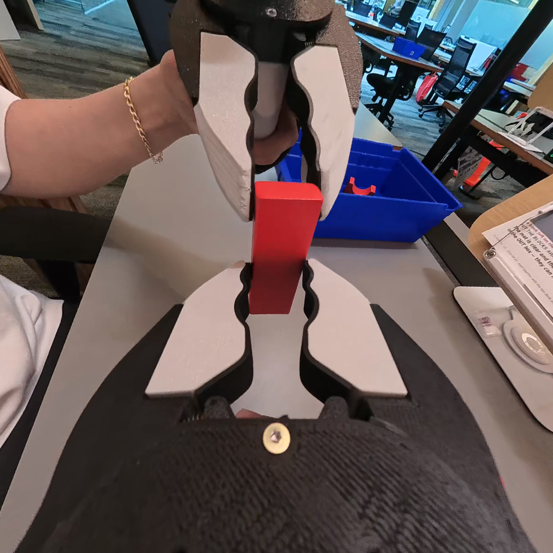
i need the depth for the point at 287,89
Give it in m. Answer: approx. 0.125 m
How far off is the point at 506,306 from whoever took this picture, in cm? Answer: approx. 42.0 cm
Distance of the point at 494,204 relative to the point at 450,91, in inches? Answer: approx. 95.9 in
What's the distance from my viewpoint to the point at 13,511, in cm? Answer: approx. 16.7 cm
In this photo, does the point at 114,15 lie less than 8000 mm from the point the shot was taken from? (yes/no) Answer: yes
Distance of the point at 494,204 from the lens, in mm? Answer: approx. 2557 mm
